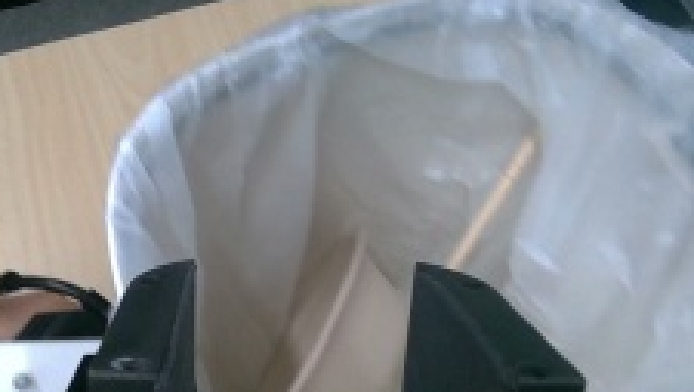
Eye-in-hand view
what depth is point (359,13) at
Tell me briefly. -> Looks like 25.2 cm.
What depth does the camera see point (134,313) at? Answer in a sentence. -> Point (134,313) sits about 8.2 cm away.
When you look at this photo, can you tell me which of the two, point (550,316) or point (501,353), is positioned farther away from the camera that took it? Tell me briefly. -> Point (550,316), I'd say.
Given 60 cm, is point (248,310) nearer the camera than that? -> yes
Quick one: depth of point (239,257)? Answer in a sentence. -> Point (239,257) sits about 31.1 cm away.
